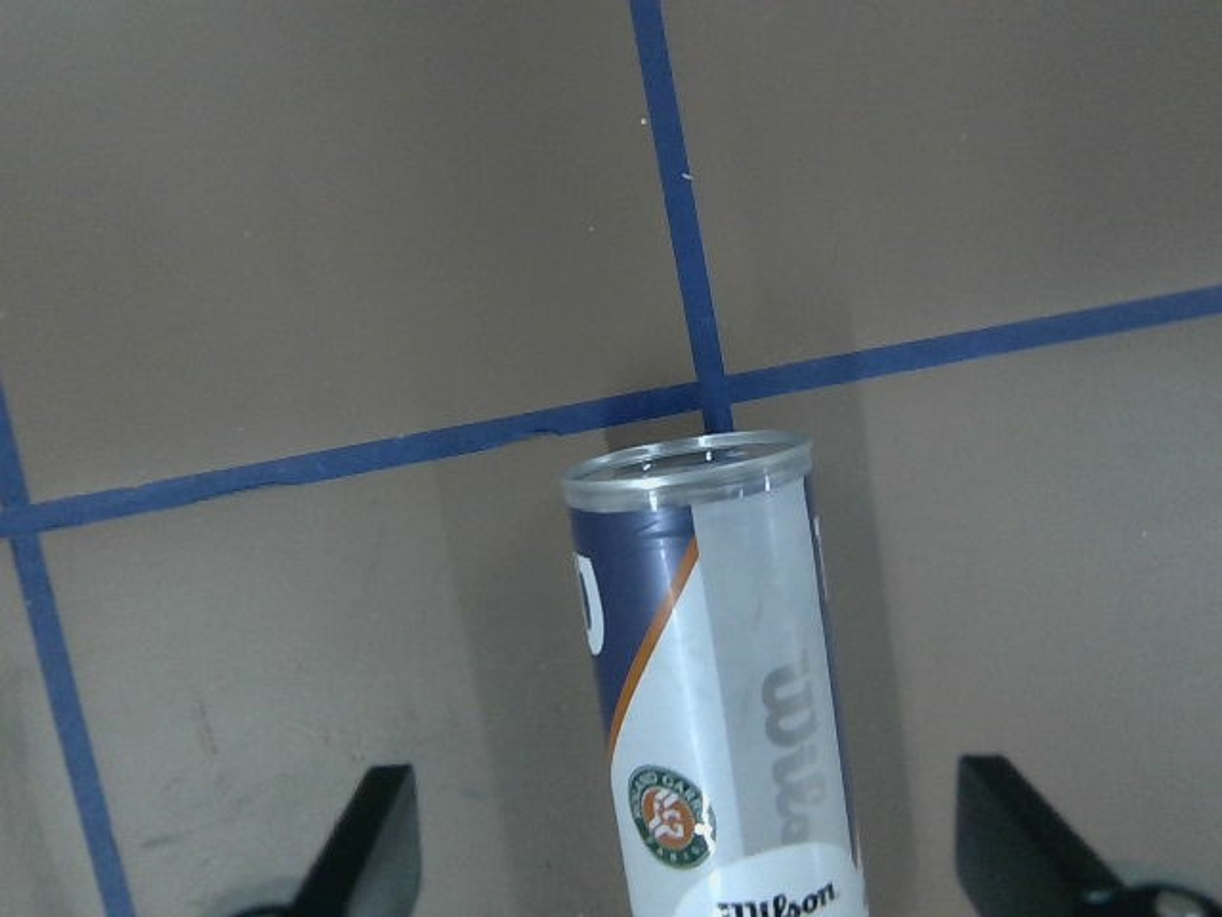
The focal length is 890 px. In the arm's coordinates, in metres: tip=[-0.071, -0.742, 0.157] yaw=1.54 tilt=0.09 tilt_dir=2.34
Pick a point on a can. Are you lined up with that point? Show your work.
Can: at (697, 562)
Going straight down, the gripper lands at: (642, 660)
Offset right in the image ~ 0.015 m
Offset up in the image ~ 0.027 m
Image right, in the arm's axes = (cos(yaw), sin(yaw)) = (cos(1.54), sin(1.54)) = (0.031, 1.000)
Image up, in the arm's axes = (-sin(yaw), cos(yaw)) = (-1.000, 0.031)
Move = offset right * image right + offset up * image up = 0.015 * (0.031, 1.000) + 0.027 * (-1.000, 0.031) = (-0.027, 0.016) m
Goal = tip + move = (-0.071, -0.742) + (-0.027, 0.016) = (-0.098, -0.726) m
Length of the move = sqrt((-0.027)**2 + 0.016**2) = 0.031 m
Lined up (within 0.02 m)? 0.031 >= 0.02, so no
